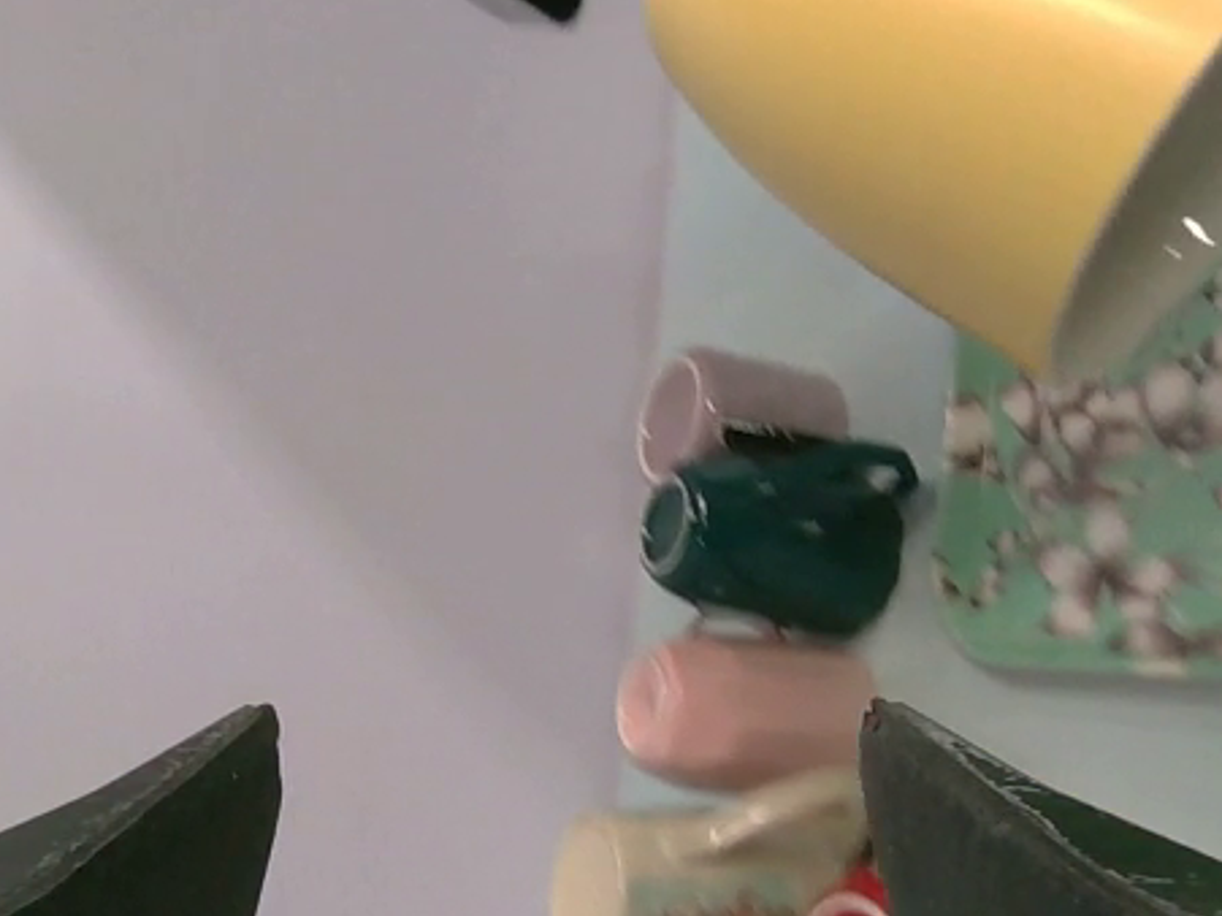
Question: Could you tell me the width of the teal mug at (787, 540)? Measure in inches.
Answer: 3.1 in

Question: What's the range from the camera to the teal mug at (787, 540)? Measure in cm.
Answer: 49.5 cm

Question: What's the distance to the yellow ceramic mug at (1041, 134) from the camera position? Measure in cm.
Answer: 14.2 cm

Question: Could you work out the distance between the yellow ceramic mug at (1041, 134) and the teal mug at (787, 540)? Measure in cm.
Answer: 35.7 cm

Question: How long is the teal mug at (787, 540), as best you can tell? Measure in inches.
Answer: 4.8 in

